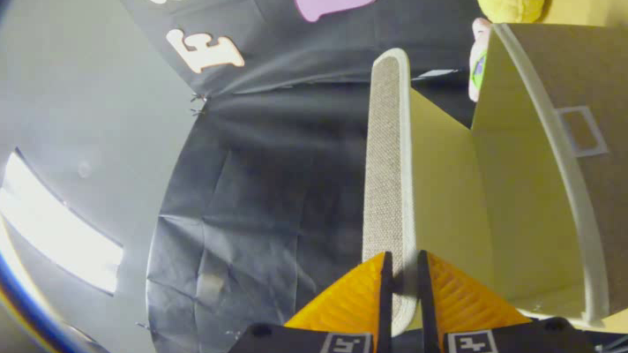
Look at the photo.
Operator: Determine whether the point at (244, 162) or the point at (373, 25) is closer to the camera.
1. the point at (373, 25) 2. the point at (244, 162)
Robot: 1. the point at (373, 25)
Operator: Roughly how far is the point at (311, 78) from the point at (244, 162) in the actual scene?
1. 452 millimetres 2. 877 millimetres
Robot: 1. 452 millimetres
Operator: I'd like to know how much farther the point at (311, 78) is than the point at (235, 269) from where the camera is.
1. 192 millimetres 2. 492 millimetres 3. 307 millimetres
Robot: 1. 192 millimetres
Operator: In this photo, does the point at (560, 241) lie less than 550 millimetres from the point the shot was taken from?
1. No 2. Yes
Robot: 2. Yes
